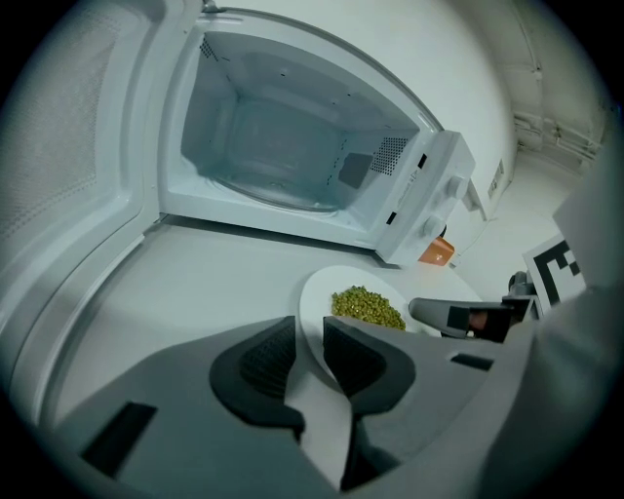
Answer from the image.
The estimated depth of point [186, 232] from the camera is 5.9 in.
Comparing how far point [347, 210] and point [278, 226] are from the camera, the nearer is point [278, 226].
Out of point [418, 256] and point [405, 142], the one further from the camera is point [418, 256].
